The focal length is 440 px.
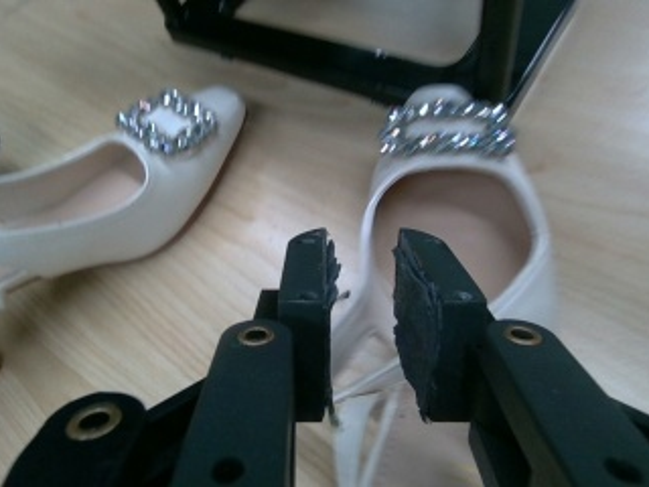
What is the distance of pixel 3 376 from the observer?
23.5 cm

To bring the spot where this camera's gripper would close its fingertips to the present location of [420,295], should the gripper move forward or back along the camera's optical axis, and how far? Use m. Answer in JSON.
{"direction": "back", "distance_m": 0.026}

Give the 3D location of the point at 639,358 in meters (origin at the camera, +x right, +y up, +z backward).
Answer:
(0.122, -0.044, -0.168)

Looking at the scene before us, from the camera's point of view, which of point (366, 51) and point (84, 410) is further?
point (366, 51)

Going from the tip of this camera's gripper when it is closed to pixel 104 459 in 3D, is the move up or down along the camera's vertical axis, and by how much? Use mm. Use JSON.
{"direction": "down", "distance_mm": 19}

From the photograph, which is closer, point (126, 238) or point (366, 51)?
point (126, 238)

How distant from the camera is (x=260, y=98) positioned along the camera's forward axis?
0.29 m

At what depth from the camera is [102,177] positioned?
0.27 meters

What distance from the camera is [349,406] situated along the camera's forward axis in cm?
17.8

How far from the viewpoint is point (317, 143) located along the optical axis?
26.0 cm

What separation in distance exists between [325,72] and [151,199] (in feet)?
0.43

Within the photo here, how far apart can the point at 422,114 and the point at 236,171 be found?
119 millimetres

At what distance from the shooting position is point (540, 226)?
184mm

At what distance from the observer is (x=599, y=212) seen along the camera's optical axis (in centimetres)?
20.0

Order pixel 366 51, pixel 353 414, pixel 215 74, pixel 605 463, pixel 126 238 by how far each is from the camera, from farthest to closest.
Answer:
pixel 215 74
pixel 366 51
pixel 126 238
pixel 353 414
pixel 605 463

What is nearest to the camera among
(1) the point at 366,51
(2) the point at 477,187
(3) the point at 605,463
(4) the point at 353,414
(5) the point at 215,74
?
(3) the point at 605,463

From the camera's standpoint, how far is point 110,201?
0.27 metres

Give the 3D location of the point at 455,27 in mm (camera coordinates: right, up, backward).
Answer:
(84, 138, -279)

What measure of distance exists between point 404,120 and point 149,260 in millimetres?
158

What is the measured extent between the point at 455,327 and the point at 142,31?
15.22 inches

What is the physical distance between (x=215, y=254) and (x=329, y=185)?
7.2 centimetres

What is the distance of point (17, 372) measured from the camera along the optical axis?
23.4 cm

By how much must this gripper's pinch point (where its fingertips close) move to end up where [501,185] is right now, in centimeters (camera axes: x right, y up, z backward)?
(6.8, 3.2, -7.9)

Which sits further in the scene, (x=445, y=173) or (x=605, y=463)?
(x=445, y=173)

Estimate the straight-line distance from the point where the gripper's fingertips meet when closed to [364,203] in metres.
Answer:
0.12

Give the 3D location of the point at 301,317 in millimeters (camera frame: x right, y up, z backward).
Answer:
(-4, -13, -77)

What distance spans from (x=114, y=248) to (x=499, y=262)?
0.19 meters
